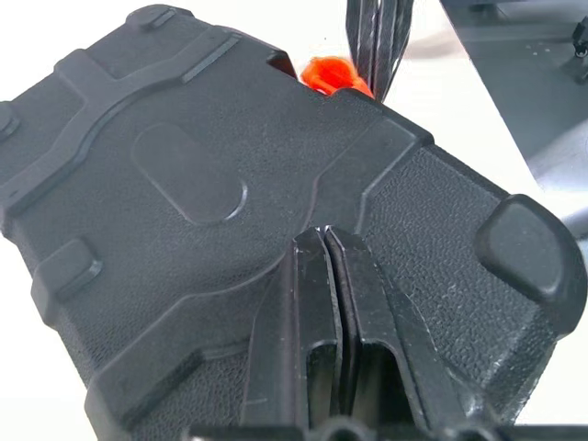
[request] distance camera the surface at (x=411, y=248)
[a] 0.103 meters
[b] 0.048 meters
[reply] [a] 0.103 meters
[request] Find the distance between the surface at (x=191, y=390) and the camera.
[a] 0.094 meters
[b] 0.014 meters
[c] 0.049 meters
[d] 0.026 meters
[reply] [a] 0.094 meters
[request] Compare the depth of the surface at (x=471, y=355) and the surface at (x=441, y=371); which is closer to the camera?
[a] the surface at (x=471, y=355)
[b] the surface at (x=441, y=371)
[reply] [b] the surface at (x=441, y=371)
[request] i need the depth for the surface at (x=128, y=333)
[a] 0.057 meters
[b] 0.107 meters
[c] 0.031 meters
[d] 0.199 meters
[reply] [b] 0.107 meters
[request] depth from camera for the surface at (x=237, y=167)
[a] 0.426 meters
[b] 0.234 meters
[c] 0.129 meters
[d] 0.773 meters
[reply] [c] 0.129 meters
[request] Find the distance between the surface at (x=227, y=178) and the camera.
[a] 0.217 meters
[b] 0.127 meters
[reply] [b] 0.127 meters
